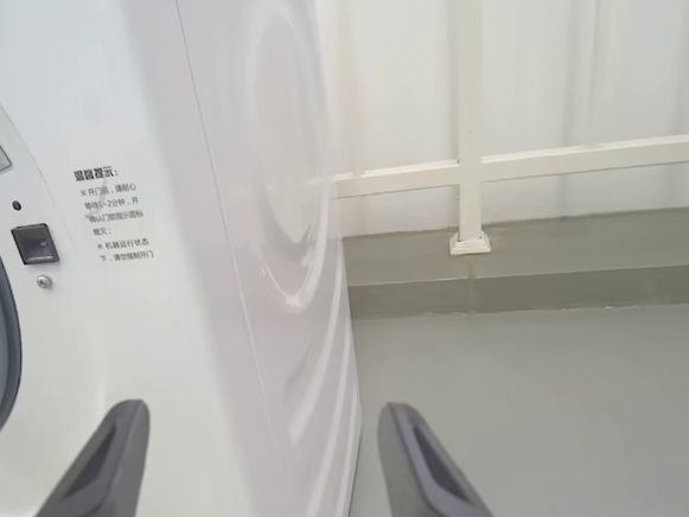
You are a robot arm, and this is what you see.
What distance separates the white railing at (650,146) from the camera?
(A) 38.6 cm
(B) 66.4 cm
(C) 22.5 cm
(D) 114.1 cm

(D) 114.1 cm

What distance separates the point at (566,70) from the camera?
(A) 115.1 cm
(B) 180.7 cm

(A) 115.1 cm

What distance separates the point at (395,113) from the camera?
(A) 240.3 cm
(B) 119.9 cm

(B) 119.9 cm

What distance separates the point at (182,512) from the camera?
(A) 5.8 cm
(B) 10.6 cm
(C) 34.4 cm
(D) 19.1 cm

(C) 34.4 cm

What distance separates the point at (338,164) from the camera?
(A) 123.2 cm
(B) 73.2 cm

(A) 123.2 cm

